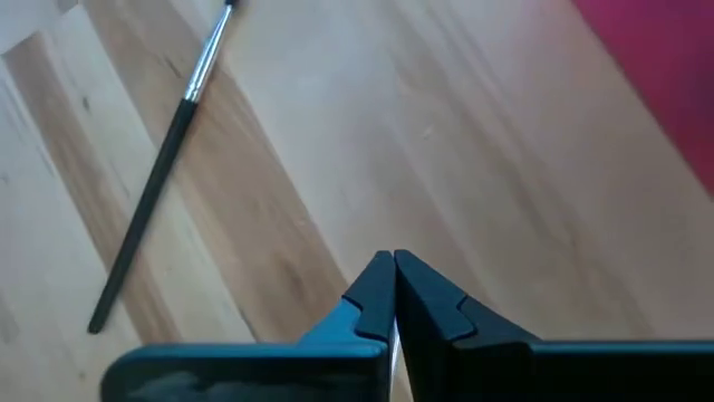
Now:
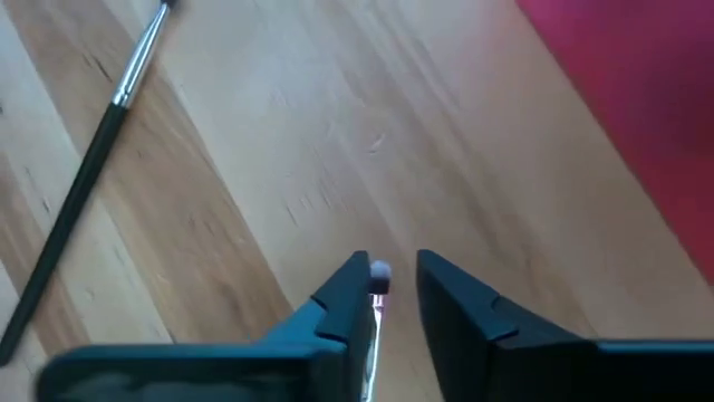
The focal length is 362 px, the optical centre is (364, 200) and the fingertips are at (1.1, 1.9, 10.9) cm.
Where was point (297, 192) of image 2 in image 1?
[352, 179]
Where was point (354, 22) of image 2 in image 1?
[406, 19]
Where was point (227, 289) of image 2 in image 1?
[289, 266]
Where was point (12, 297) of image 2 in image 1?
[102, 274]
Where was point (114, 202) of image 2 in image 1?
[187, 188]
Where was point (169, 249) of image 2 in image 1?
[236, 230]
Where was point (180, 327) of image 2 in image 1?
[248, 303]
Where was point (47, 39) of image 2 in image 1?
[124, 42]
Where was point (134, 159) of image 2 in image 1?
[203, 150]
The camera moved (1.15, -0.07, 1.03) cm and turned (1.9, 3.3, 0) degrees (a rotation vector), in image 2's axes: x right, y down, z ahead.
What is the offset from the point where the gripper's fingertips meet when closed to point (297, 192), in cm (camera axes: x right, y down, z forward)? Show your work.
Match in image 1: (352, 179)
Lens distortion: small
With the camera's turn undone = (352, 179) rotated by (-1.9, -3.3, 0) degrees = (331, 191)
Parallax in x = 331 − 297 = 34 px
Pixels from centre = 331 − 364 = -33 px
Depth = (focal length × move right − pixels from centre × move ahead) ÷ parallax = (362 × 1.15 − (-33) × 1.03) ÷ 34 = (416.3 − (-33.99)) ÷ 34 = 450.29 ÷ 34 = 13.2 cm
Right of the camera = (x − centre x) × depth ÷ focal length = (297 − 364) × 13.2 ÷ 362 = -2.4 cm
Down from the camera = (y − centre y) × depth ÷ focal length = (192 − 200) × 13.2 ÷ 362 = -0.3 cm
Offset = (right, down, depth) − fingertips = (-2.4, -0.3, 13.2) − (1.1, 1.9, 10.9) = (-3.5, -2.2, 2.3) cm
Between the fingers? no
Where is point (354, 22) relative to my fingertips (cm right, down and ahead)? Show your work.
Match in image 1: (406, 19)
Lens distortion: small
With the camera's turn undone = (406, 19) rotated by (-1.9, -3.3, 0) degrees = (384, 35)
Parallax in x = 384 − 354 = 30 px
Pixels from centre = 384 − 364 = 20 px
Depth = (focal length × move right − pixels from centre × move ahead) ÷ parallax = (362 × 1.15 − 20 × 1.03) ÷ 30 = (416.3 − 20.6) ÷ 30 = 395.7 ÷ 30 = 13.2 cm
Right of the camera = (x − centre x) × depth ÷ focal length = (354 − 364) × 13.2 ÷ 362 = -0.4 cm
Down from the camera = (y − centre y) × depth ÷ focal length = (22 − 200) × 13.2 ÷ 362 = -6.5 cm
Offset = (right, down, depth) − fingertips = (-0.4, -6.5, 13.2) − (1.1, 1.9, 10.9) = (-1.5, -8.4, 2.3) cm
Between the fingers? no
